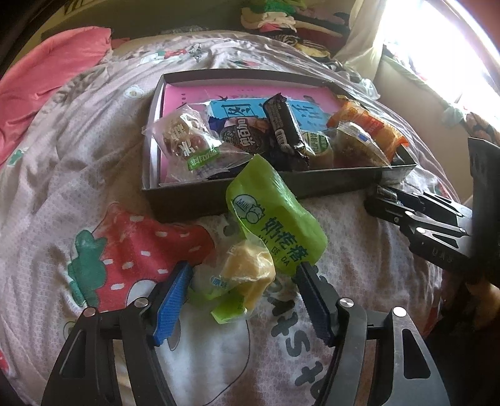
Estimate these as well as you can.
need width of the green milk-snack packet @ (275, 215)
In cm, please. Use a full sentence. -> The green milk-snack packet @ (275, 215) is roughly 3.3 centimetres across.
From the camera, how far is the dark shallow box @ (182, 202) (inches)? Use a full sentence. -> From where the picture was taken, the dark shallow box @ (182, 202) is about 4.5 inches away.
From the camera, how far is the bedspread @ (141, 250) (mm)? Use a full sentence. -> Relative to the camera, the bedspread @ (141, 250) sits at a depth of 99 millimetres.
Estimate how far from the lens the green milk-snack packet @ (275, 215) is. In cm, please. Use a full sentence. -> The depth of the green milk-snack packet @ (275, 215) is 11.1 centimetres.
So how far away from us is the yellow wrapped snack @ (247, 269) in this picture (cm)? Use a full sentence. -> Along the camera's viewing axis, the yellow wrapped snack @ (247, 269) is 9.7 centimetres out.
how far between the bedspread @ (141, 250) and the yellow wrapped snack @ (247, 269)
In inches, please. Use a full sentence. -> The distance of the bedspread @ (141, 250) from the yellow wrapped snack @ (247, 269) is about 2.4 inches.
